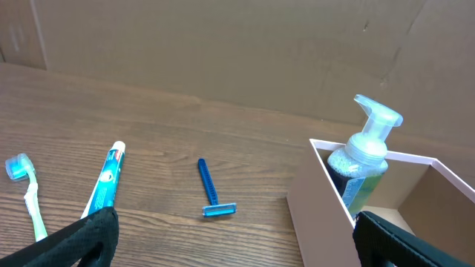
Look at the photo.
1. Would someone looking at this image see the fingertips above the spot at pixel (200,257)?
Yes.
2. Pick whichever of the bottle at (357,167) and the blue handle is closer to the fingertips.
The bottle.
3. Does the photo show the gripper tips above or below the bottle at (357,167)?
Below.
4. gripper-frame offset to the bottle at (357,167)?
Right 134 mm, down 81 mm and forward 155 mm.
